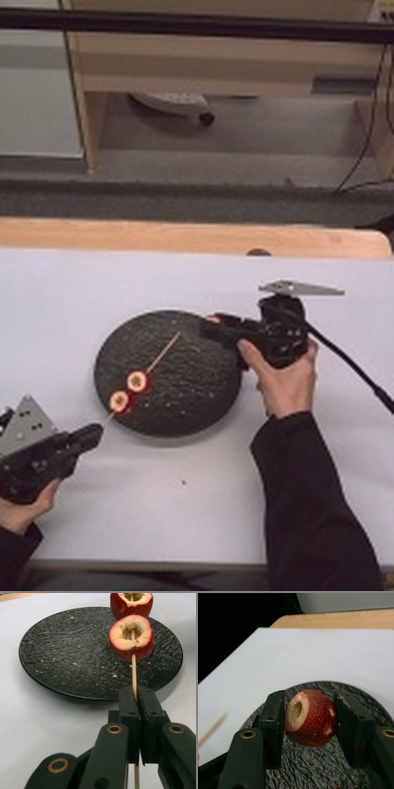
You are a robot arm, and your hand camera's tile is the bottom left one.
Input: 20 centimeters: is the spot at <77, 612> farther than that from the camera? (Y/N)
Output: Y.
